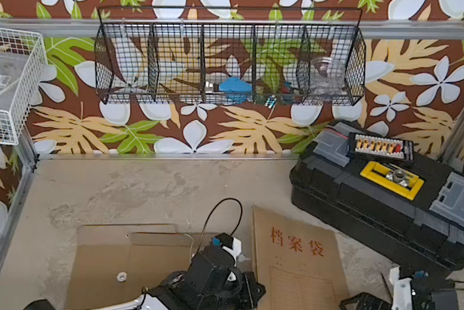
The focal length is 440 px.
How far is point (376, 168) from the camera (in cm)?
97.5
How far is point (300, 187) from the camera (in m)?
1.02
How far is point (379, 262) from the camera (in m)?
1.02
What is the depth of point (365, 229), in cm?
95.3
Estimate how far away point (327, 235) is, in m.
1.08
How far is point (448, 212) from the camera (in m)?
0.88
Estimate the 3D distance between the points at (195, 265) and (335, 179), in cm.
42.5
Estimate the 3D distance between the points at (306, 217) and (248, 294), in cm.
39.2
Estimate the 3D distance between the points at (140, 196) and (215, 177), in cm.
21.6
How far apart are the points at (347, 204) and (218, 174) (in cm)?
38.0
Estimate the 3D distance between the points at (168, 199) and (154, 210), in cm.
4.8
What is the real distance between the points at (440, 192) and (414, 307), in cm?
33.7
